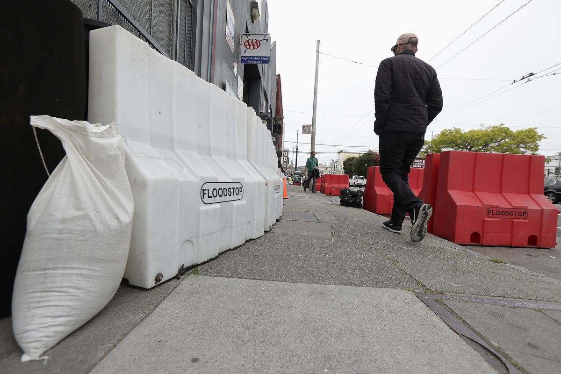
How far away from the viewer does the white flood barrier at (177, 156) sit?
Answer: 1.47 m
How far away from the viewer does the spot at (403, 133) sit?
Answer: 2.25 m
How far away from the viewer does the athletic sneaker at (420, 221) sit?
Answer: 2.09 m
